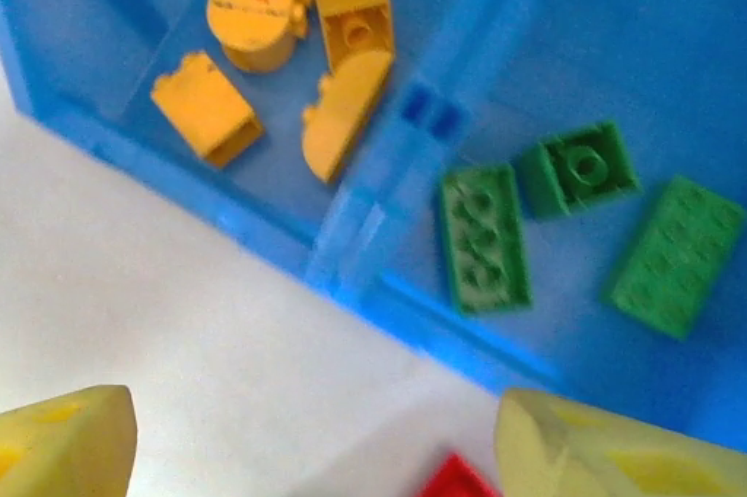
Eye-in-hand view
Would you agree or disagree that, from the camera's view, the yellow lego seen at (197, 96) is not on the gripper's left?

disagree

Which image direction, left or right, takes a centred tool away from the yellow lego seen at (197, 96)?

right

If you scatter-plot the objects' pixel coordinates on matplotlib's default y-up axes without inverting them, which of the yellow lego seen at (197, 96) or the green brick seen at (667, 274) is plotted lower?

the yellow lego

